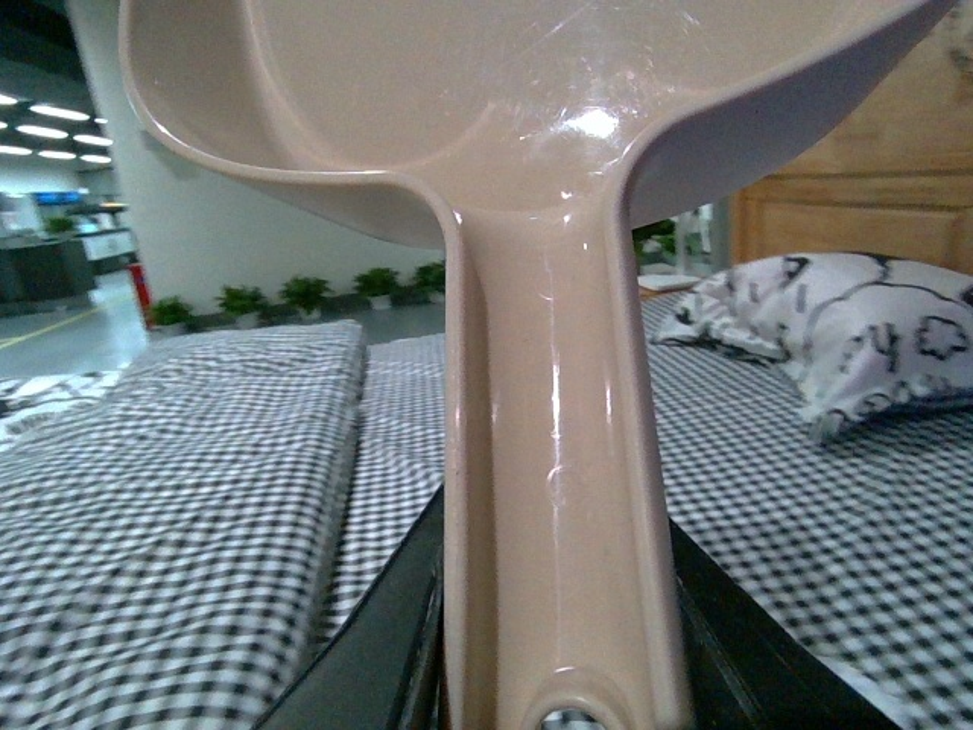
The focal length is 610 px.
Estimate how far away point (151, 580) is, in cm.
55.0
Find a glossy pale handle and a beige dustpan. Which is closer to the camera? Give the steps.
Glossy pale handle: pixel (558, 563), depth ≈ 8.2 cm
Beige dustpan: pixel (511, 136), depth ≈ 16.8 cm
Compare the depths: 8.2 < 16.8
Closer to the camera: glossy pale handle
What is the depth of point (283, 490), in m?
0.71
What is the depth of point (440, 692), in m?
0.07
